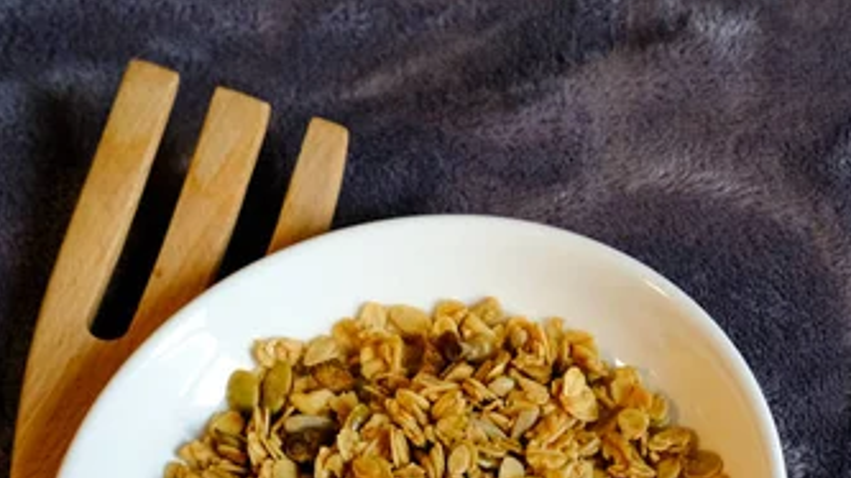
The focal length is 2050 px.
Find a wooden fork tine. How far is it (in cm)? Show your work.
Location: (108, 198)
Endpoints: (60, 331), (157, 67)
Size in pixels = sqrt((157 - 60)^2 + (331 - 67)^2) = 281 px
True size ≈ 6.1 cm
Depth = focal length * true size / size in pixels = 2050 * 6.1 / 281 = 44.5 cm
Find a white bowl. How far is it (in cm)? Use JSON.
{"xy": [305, 310], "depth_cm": 43.1}
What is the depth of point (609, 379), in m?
0.428
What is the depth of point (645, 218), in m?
0.469
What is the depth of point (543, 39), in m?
0.491
